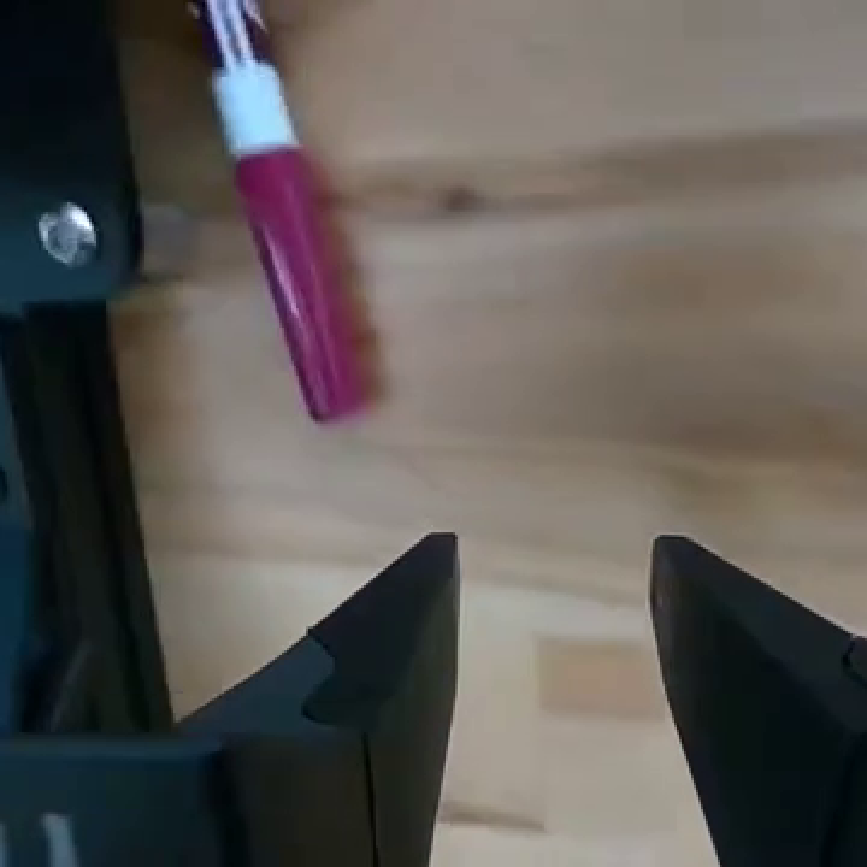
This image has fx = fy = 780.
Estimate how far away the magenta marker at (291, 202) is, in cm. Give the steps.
True span ≈ 1.4 cm
Endpoints: (248, 216), (324, 192)
Span in pixels = sqrt((324 - 248)^2 + (216 - 192)^2) = 80 px
Distance from the camera = focal length * true span / span in pixels = 780 * 1.4 / 80 = 13.7 cm
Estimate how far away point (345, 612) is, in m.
0.078
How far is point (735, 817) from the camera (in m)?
0.079
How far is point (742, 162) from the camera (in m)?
0.119
